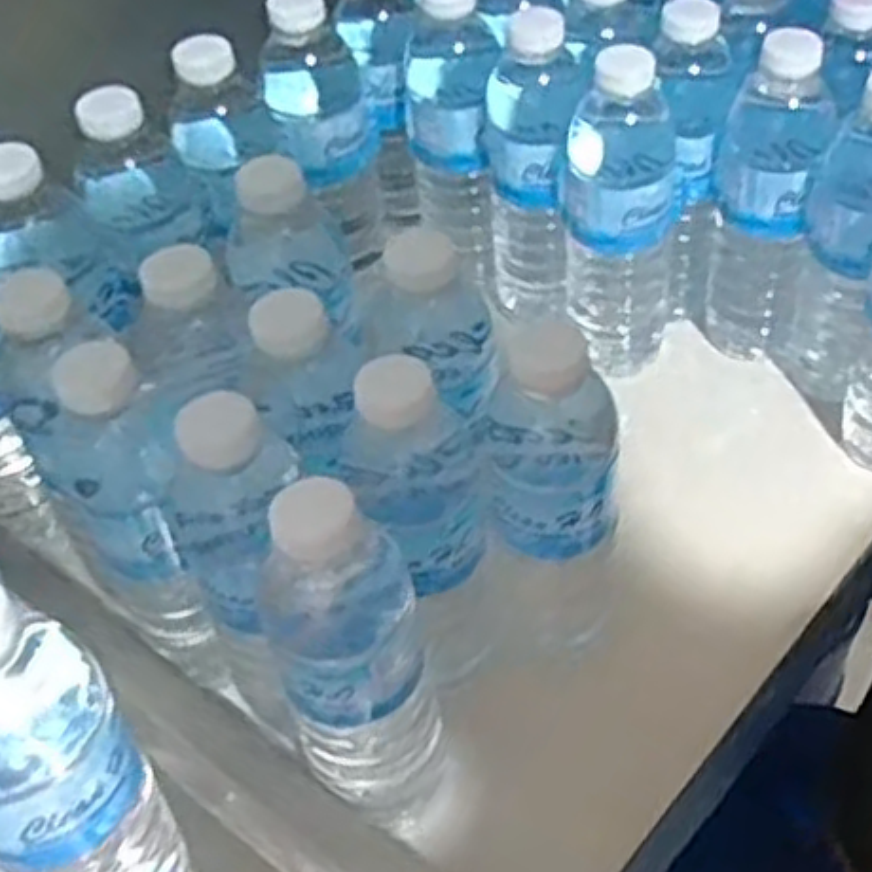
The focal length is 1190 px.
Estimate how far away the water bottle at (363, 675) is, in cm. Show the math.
Endpoints: (310, 477), (387, 828)
Actual size ≈ 14.2 cm
Size in the image = √((387 - 310)² + (828 - 477)²) = 359 px
Distance = focal length · actual size / size in the image = 1190 · 14.2 / 359 = 47.1 cm
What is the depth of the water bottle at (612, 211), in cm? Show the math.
Endpoints: (618, 43), (618, 376)
Actual size ≈ 19.2 cm
Size in the image = 376 - 43 = 333 px
Distance = focal length · actual size / size in the image = 1190 · 19.2 / 333 = 68.6 cm
